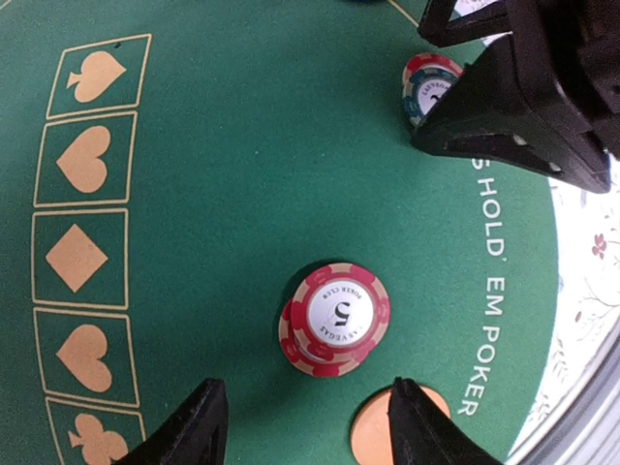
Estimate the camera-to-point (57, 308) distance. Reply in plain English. Around 118 millimeters.
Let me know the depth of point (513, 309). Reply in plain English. I'd say 140 millimeters.
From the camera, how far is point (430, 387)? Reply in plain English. Somewhere near 132 millimeters.
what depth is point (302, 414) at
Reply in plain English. Around 125 millimeters.
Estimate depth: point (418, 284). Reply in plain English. Maybe 136 millimeters.
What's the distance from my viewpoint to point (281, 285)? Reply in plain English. Approximately 130 millimeters.
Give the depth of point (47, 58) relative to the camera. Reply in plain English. Its depth is about 128 millimeters.
